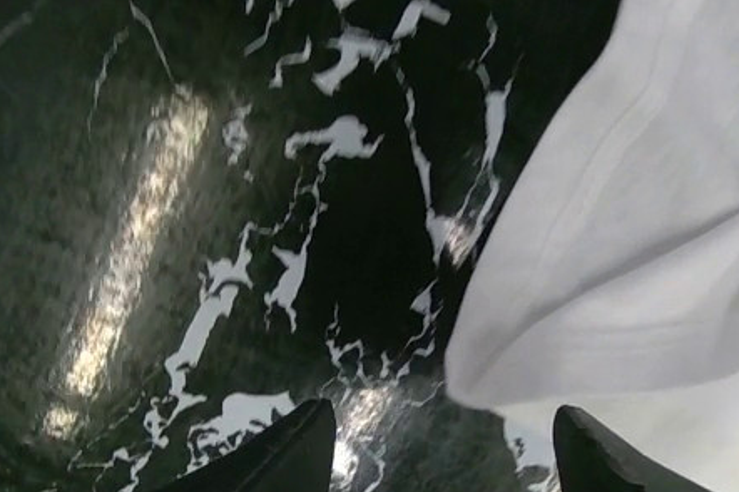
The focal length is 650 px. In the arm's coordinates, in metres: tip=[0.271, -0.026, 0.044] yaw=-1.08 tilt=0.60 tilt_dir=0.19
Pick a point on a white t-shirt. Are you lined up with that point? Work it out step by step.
White t-shirt: at (734, 258)
Spot straight below the gripper: (417, 368)
Offset right in the image ≈ 0.097 m
Offset up in the image ≈ 0.030 m
Image right, in the arm's axes = (cos(yaw), sin(yaw)) = (cos(-1.08), sin(-1.08)) = (0.471, -0.882)
Image up, in the arm's axes = (-sin(yaw), cos(yaw)) = (0.882, 0.471)
Move = offset right · image right + offset up · image up = 0.097 · (0.471, -0.882) + 0.030 · (0.882, 0.471) = (0.072, -0.071) m
Goal = tip + move = (0.271, -0.026) + (0.072, -0.071) = (0.343, -0.097) m
Distance to move = √(0.072² + (-0.071)²) = 0.101 m
Lined up (within 0.02 m)? 0.101 ≥ 0.02, so no
